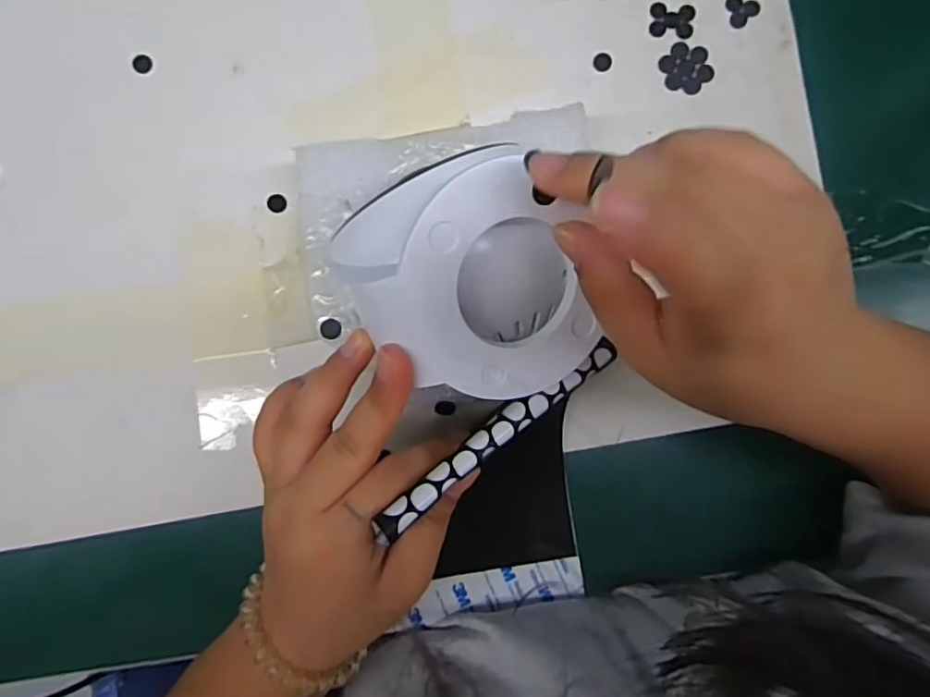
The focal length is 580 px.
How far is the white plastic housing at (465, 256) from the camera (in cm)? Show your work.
Opposite edges: (422, 168), (544, 390)
Real size ~ 9.3 cm
Size in pixels = sqrt((544 - 422)**2 + (390 - 168)**2) = 253 px
Depth = focal length * real size / size in pixels = 580 * 9.3 / 253 = 21.3 cm
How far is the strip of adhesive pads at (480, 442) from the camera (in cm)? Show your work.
Opposite edges: (375, 534), (608, 340)
Real size ~ 11.7 cm
Size in pixels = sqrt((608 - 375)**2 + (534 - 340)**2) = 303 px
Depth = focal length * real size / size in pixels = 580 * 11.7 / 303 = 22.4 cm
